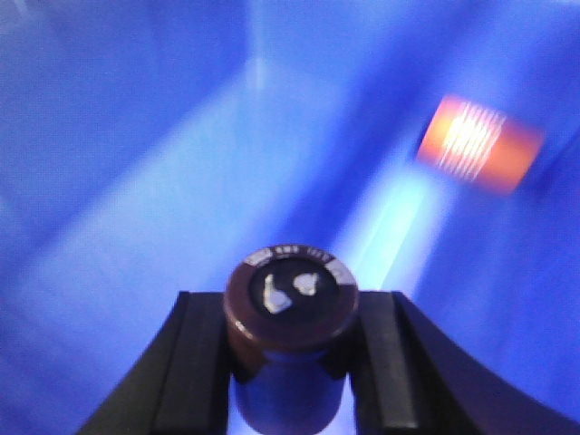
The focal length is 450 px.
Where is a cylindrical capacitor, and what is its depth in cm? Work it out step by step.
Position in the image: (291, 301)
Opposite edges: (228, 339), (346, 339)
Apparent size = 346 - 228 = 118 px
Physical size ≈ 2.4 cm
Depth = focal length · physical size / apparent size = 450 · 2.4 / 118 = 9.2 cm
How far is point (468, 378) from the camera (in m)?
0.077
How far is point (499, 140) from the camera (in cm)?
34.5
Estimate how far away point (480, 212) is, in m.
0.362
